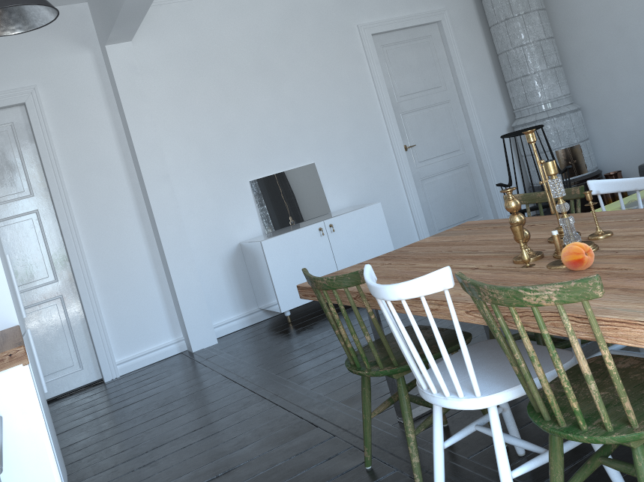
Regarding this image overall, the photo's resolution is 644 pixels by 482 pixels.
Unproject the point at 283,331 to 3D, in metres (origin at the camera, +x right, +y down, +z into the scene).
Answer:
(-0.31, 0.72, 5.40)

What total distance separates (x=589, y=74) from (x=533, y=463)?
5.86 metres

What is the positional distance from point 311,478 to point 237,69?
4.15m

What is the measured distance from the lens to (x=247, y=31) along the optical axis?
6.03 m

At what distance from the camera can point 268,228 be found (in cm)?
604

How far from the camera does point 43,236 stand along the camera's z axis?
17.4 ft

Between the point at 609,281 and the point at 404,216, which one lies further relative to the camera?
the point at 404,216

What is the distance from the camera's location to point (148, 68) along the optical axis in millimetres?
5620

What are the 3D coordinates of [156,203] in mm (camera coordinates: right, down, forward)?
(-1376, -313, 5445)

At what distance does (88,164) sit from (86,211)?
393mm

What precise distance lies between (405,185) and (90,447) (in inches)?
156

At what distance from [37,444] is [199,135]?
12.4 feet

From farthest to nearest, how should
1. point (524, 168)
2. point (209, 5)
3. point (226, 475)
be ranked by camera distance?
point (524, 168)
point (209, 5)
point (226, 475)

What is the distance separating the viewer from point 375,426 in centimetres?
310

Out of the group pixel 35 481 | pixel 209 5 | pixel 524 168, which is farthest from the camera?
pixel 524 168

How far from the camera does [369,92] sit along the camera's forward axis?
6.60 m

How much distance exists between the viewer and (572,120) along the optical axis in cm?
685

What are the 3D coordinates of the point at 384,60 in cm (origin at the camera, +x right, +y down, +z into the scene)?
(65, -189, 675)

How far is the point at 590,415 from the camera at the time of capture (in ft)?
5.53

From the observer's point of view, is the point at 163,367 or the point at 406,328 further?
the point at 163,367

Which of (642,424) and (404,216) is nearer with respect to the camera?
(642,424)

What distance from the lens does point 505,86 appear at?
24.2 feet

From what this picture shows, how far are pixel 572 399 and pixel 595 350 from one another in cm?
181
